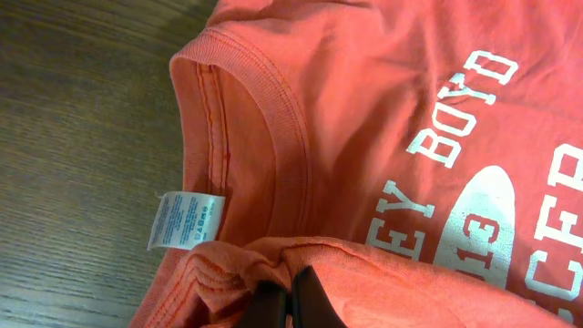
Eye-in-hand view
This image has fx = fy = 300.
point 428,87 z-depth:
0.202 m
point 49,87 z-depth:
0.164 m
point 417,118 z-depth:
0.200 m
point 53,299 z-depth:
0.165 m
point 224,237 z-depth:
0.177 m
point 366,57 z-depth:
0.195 m
